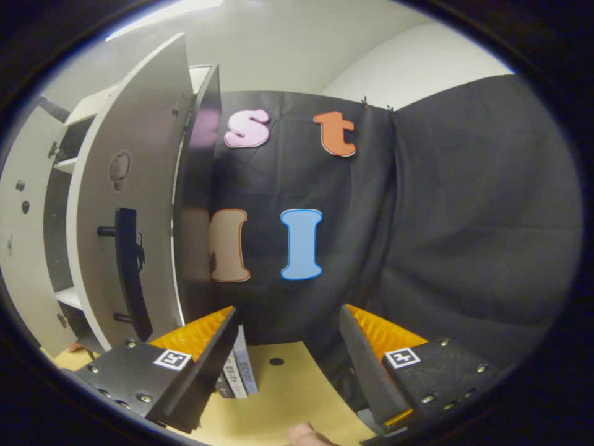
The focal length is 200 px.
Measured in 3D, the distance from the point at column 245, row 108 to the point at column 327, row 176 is 56 cm.
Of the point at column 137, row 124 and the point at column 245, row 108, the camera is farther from the point at column 245, row 108.
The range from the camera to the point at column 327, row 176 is 85 cm.
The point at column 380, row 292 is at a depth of 87 cm.
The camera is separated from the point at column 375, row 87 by 111 cm.
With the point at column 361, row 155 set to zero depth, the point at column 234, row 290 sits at -14 cm.
